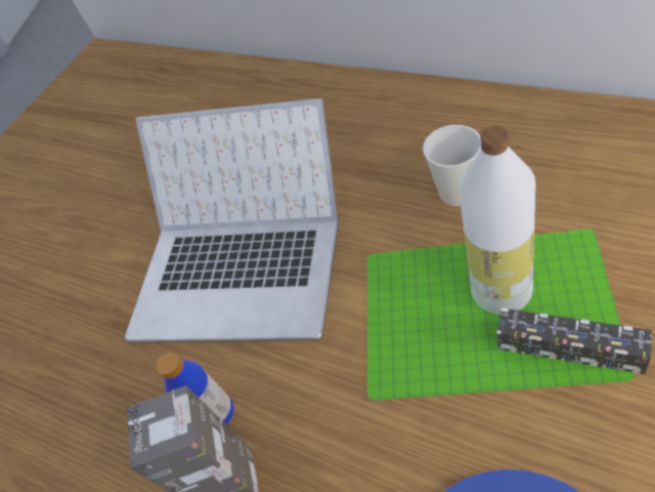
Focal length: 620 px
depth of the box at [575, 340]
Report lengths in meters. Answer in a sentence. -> The depth of the box at [575, 340] is 0.782 m.
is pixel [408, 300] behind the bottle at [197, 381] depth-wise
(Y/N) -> Y
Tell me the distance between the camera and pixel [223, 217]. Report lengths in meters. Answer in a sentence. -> The distance from the camera to pixel [223, 217] comes out to 1.101 m.
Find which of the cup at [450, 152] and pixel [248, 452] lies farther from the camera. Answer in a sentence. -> As for the cup at [450, 152] and pixel [248, 452], the farther away is the cup at [450, 152].
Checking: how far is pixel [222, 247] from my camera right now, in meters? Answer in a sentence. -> Pixel [222, 247] has a depth from the camera of 1.079 m.
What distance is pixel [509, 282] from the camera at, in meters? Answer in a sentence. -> Seen from the camera, pixel [509, 282] lies at a depth of 0.818 m.
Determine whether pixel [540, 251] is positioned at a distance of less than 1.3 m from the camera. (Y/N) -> Y
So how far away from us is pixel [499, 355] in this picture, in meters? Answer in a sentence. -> The estimated depth of pixel [499, 355] from the camera is 0.848 m.
